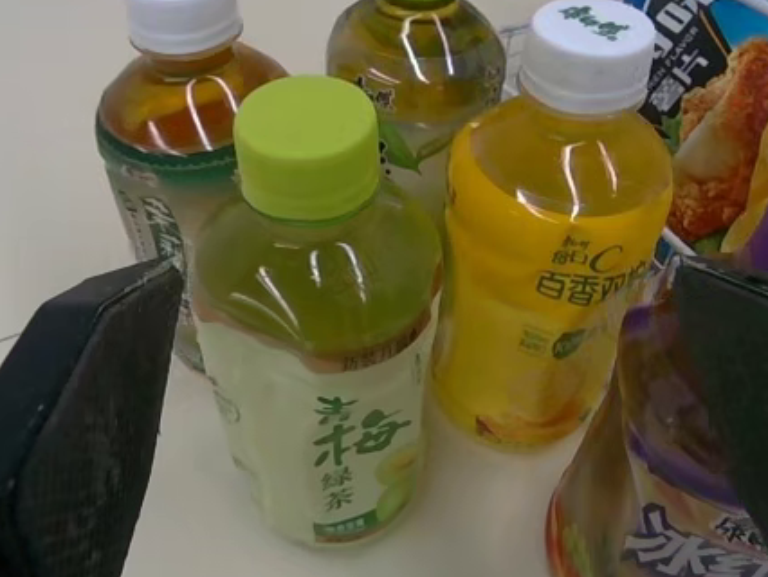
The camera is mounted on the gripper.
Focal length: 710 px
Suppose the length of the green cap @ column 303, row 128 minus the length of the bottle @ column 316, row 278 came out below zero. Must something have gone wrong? No
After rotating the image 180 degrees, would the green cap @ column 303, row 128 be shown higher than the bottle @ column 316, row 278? No
